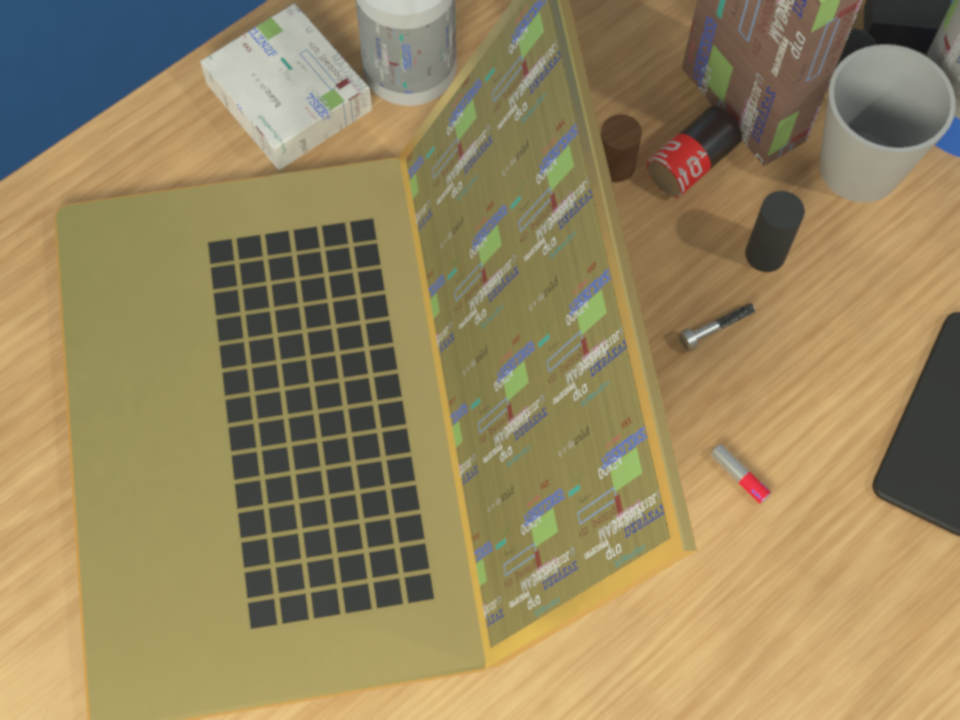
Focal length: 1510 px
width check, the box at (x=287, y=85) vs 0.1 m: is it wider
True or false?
False

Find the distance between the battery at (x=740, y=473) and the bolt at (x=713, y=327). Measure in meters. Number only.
0.100

